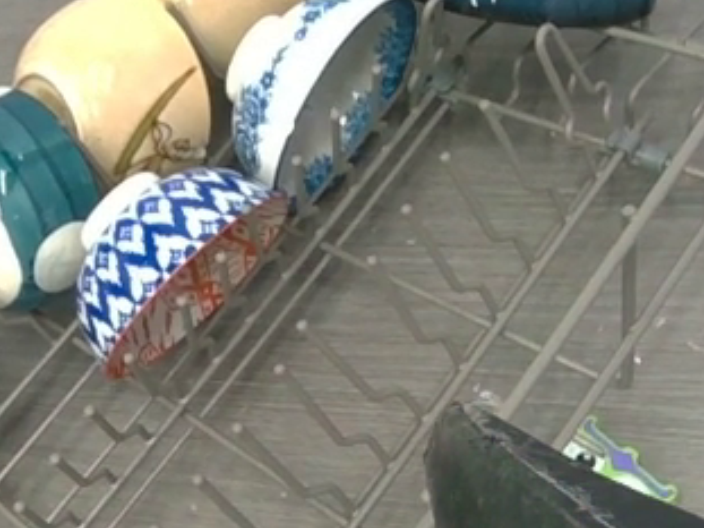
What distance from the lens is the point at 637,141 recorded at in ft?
1.589

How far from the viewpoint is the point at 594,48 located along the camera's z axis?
22.23 inches

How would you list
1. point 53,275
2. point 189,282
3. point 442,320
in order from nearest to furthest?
1. point 189,282
2. point 53,275
3. point 442,320

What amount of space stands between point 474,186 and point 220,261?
0.178 metres

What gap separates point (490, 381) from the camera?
475 mm

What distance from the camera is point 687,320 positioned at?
47.4 cm

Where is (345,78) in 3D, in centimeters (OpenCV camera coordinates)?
(-0.5, -8.6, 46.8)

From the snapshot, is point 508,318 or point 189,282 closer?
point 189,282

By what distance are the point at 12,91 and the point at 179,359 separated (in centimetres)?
16.1

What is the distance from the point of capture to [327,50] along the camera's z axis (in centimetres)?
43.5

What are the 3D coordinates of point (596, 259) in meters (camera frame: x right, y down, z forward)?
(0.114, -0.002, 0.500)

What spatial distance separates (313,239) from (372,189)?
2.12 inches

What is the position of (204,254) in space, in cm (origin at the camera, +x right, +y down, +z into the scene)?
(-6.2, -0.4, 40.2)

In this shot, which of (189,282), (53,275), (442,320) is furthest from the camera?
(442,320)

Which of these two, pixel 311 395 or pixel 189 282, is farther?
pixel 311 395

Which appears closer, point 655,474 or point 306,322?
point 655,474

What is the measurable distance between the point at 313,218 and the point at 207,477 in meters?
0.156

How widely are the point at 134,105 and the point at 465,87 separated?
0.587 ft

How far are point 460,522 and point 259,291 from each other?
0.397m

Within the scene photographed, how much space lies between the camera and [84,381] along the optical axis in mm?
507

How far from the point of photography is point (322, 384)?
49.1cm

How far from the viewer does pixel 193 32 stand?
0.501 meters

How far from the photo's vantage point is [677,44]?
452 millimetres
